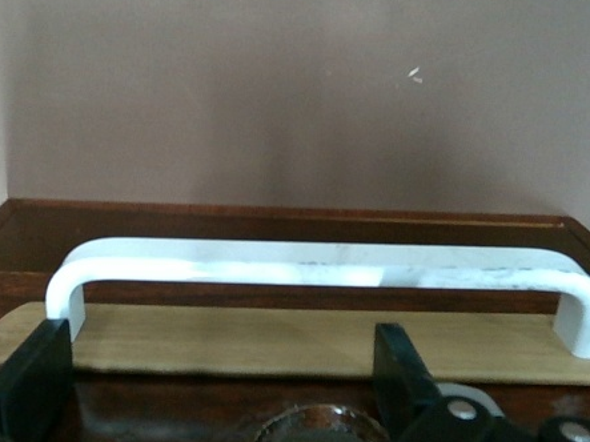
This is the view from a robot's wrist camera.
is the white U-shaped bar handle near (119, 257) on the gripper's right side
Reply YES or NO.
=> NO
